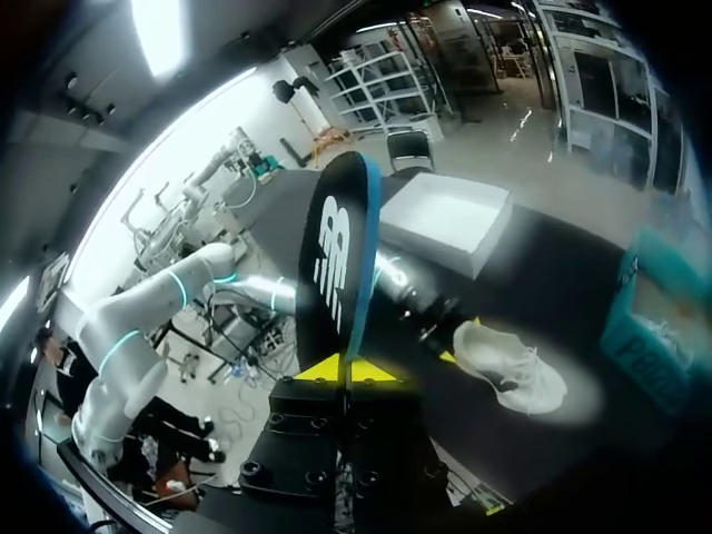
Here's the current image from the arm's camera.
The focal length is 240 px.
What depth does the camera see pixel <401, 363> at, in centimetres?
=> About 52.2 cm from the camera.
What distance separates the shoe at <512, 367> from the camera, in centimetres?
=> About 32.2 cm from the camera.
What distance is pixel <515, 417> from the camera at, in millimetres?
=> 308 mm, roughly.
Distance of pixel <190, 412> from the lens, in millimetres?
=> I'd say 1746 mm.
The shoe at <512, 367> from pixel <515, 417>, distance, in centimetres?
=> It comes to 12.4 cm.
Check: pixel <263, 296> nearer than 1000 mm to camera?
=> Yep
